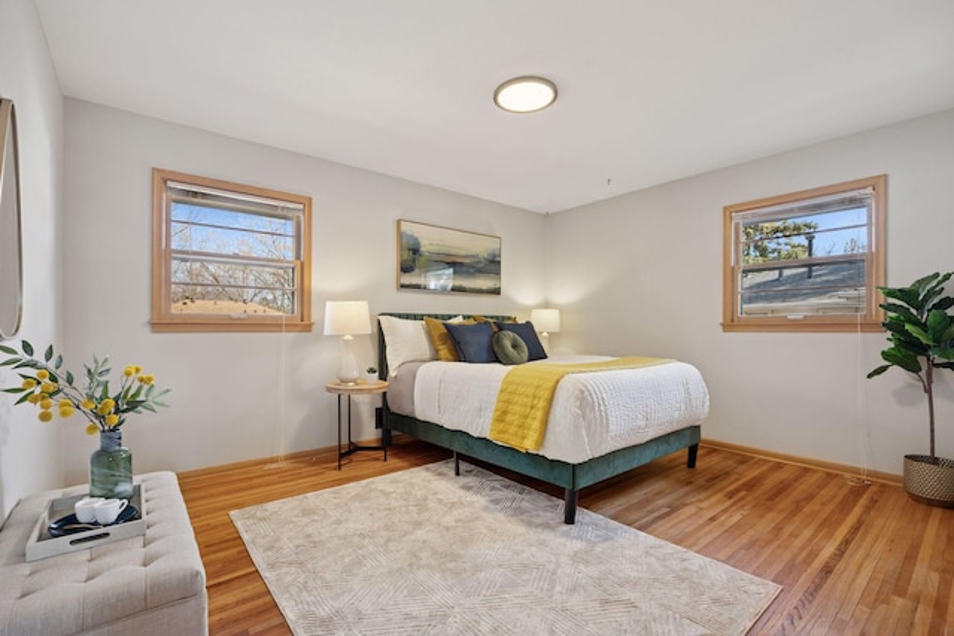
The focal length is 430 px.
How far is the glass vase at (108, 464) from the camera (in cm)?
150.4
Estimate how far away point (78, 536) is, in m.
1.271
